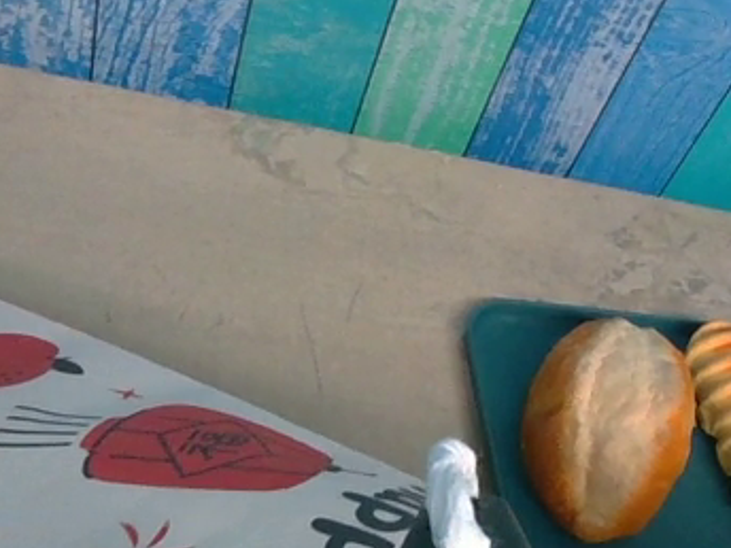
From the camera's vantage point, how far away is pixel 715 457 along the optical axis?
0.499 m

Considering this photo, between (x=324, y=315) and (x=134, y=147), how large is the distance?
0.559 feet

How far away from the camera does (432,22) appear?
1.925ft

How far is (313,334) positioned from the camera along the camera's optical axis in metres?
0.488

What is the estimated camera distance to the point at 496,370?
19.68 inches

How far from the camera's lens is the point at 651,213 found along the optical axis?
2.193 ft

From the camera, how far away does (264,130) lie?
0.599m

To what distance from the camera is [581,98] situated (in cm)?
64.0

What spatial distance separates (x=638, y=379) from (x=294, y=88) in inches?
13.07

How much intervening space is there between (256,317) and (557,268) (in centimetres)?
22.6

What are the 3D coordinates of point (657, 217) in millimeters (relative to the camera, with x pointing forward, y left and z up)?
(667, -242, 47)

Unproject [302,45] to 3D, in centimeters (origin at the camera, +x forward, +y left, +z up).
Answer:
(59.4, 4.4, 16.2)

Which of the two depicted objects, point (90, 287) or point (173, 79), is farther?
point (173, 79)

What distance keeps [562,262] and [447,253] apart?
0.300 feet

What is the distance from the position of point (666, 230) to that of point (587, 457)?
0.977ft

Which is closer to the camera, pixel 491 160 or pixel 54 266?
pixel 54 266

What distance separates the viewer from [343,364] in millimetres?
479

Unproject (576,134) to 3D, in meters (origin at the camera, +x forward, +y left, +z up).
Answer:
(0.666, -0.174, 0.114)

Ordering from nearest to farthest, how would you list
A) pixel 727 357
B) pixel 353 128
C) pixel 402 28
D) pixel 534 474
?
pixel 534 474
pixel 727 357
pixel 402 28
pixel 353 128

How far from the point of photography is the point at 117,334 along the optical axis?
1.485 ft

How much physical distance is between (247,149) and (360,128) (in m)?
0.107

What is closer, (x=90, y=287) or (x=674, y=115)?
(x=90, y=287)

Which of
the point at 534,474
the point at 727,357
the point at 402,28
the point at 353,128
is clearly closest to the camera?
the point at 534,474
